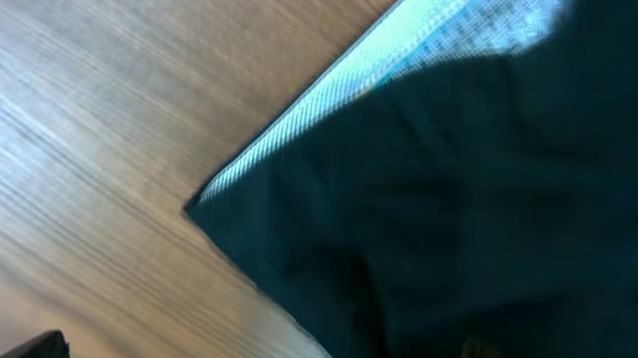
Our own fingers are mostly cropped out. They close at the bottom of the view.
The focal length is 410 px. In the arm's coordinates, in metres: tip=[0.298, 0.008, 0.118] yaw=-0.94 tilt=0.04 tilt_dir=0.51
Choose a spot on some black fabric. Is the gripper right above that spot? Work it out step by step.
Black fabric: at (450, 220)
Going straight down, the gripper lands at: (266, 178)
Error right in the picture: about 0.099 m
Error up in the picture: about -0.022 m
Picture right, in the arm's axes = (cos(yaw), sin(yaw)) = (cos(-0.94), sin(-0.94)) = (0.590, -0.808)
Picture up, in the arm's axes = (-sin(yaw), cos(yaw)) = (0.808, 0.590)
Move = error right * picture right + error up * picture up = 0.099 * (0.590, -0.808) + (-0.022) * (0.808, 0.590) = (0.041, -0.093) m
Target = tip + move = (0.298, 0.008) + (0.041, -0.093) = (0.339, -0.085) m
Length of the move = sqrt(0.041^2 + (-0.093)^2) = 0.102 m
Lined up (within 0.02 m)? 0.102 >= 0.02, so no
